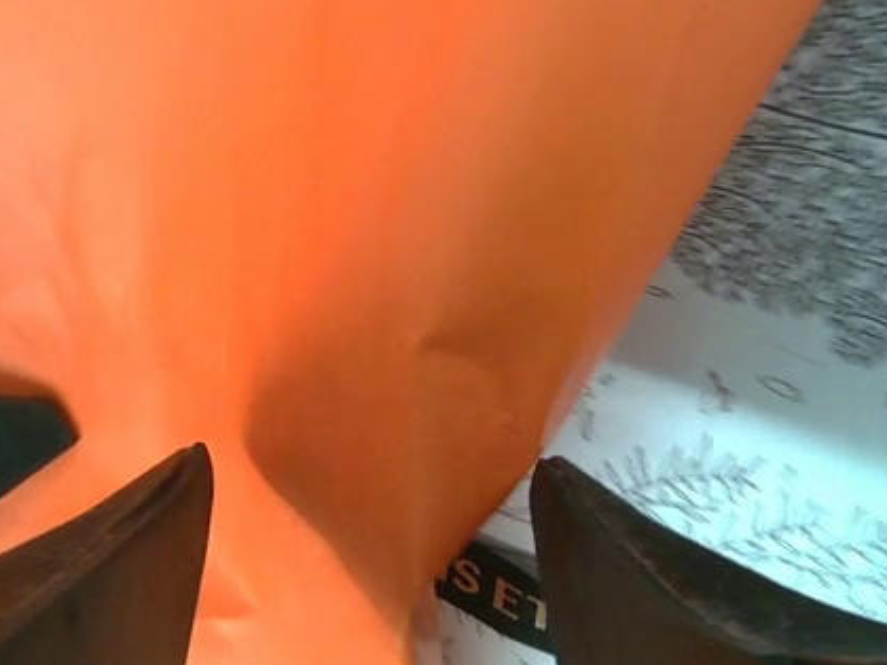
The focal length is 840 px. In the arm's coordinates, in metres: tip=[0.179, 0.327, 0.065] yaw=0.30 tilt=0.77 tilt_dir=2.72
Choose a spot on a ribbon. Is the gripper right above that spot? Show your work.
Ribbon: at (485, 594)
Where the gripper would land: (402, 452)
Gap right in the picture ~ -0.003 m
Gap up in the picture ~ -0.060 m
Picture right, in the arm's axes = (cos(yaw), sin(yaw)) = (cos(0.30), sin(0.30)) = (0.955, 0.296)
Picture up, in the arm's axes = (-sin(yaw), cos(yaw)) = (-0.296, 0.955)
Move = gap right * picture right + gap up * picture up = -0.003 * (0.955, 0.296) + (-0.060) * (-0.296, 0.955) = (0.015, -0.058) m
Goal = tip + move = (0.179, 0.327) + (0.015, -0.058) = (0.194, 0.269) m
Distance to move = sqrt(0.015**2 + (-0.058)**2) = 0.060 m
Lined up (within 0.02 m)? 0.060 >= 0.02, so no
